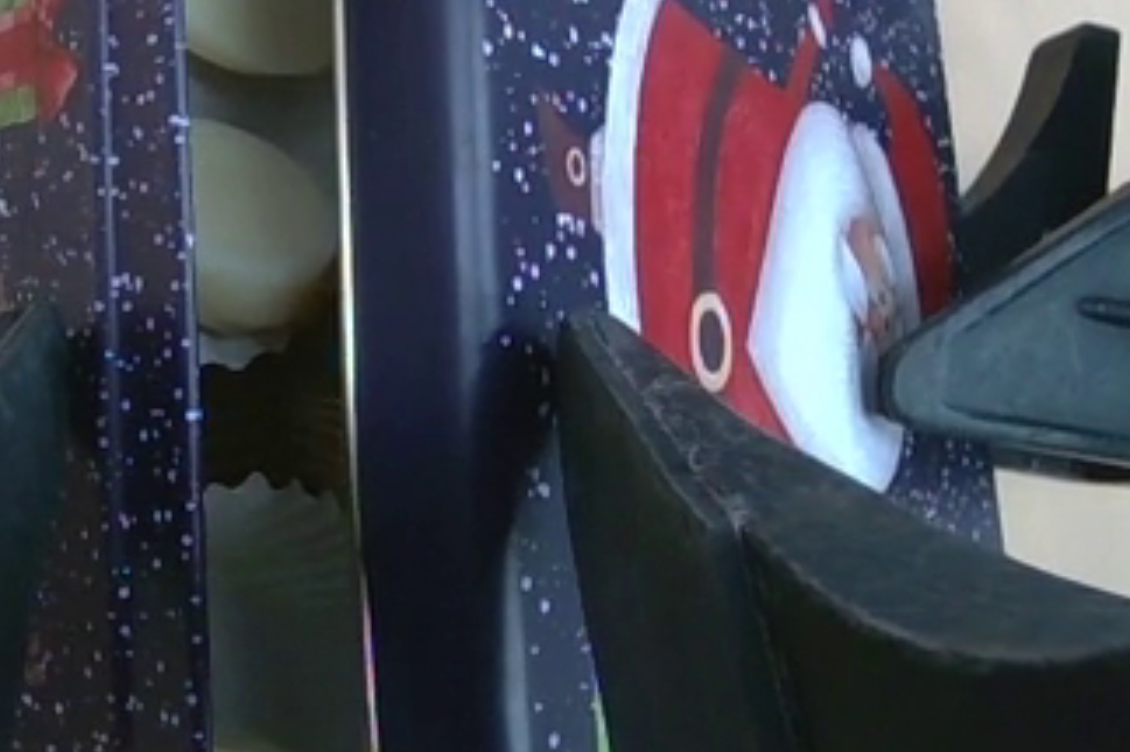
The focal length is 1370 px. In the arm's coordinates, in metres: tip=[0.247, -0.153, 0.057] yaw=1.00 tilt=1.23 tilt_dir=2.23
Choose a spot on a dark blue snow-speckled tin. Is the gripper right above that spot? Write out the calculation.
Dark blue snow-speckled tin: pixel (641, 71)
Spot straight below the gripper: (313, 343)
Offset right in the picture ≈ 0.038 m
Offset up in the picture ≈ 0.034 m
Picture right, in the arm's axes = (cos(yaw), sin(yaw)) = (cos(1.00), sin(1.00)) = (0.540, 0.841)
Picture up, in the arm's axes = (-sin(yaw), cos(yaw)) = (-0.841, 0.540)
Move = offset right * picture right + offset up * picture up = 0.038 * (0.540, 0.841) + 0.034 * (-0.841, 0.540) = (-0.008, 0.050) m
Goal = tip + move = (0.247, -0.153) + (-0.008, 0.050) = (0.239, -0.103) m
Length of the move = sqrt((-0.008)^2 + 0.050^2) = 0.051 m
Lined up (within 0.02 m)? 0.051 >= 0.02, so no
